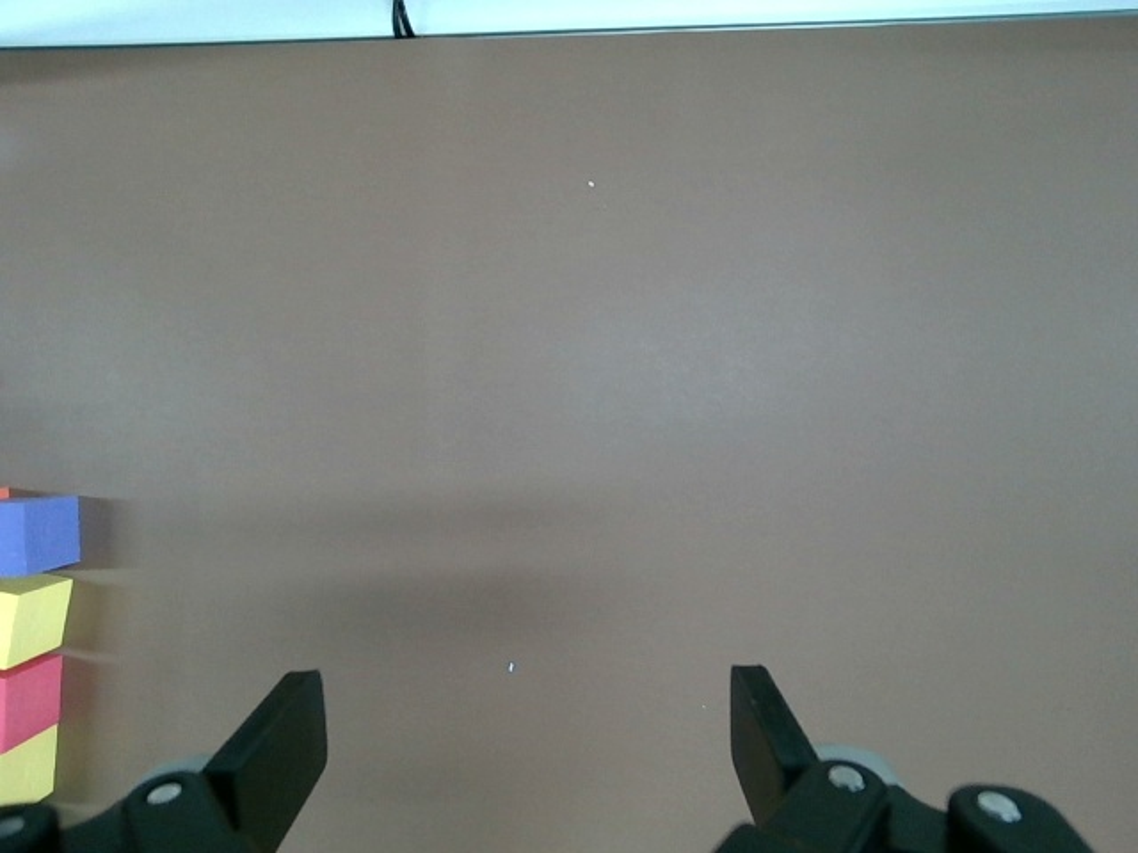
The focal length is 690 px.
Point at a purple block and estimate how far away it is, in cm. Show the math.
Position in the image: (38, 525)
Opposite edges: (40, 498), (40, 573)
Size in the image = 573 - 498 = 75 px
Real size ≈ 6.2 cm
Depth = focal length × real size / size in the image = 690 × 6.2 / 75 = 57.0 cm
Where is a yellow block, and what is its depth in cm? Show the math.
Position in the image: (32, 603)
Opposite edges: (36, 574), (36, 656)
Size in the image = 656 - 574 = 82 px
Real size ≈ 6.9 cm
Depth = focal length × real size / size in the image = 690 × 6.9 / 82 = 58.1 cm
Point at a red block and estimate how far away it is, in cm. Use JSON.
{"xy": [29, 685], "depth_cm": 57.8}
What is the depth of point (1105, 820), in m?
0.595
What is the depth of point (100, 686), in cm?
61.4
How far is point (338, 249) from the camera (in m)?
0.605
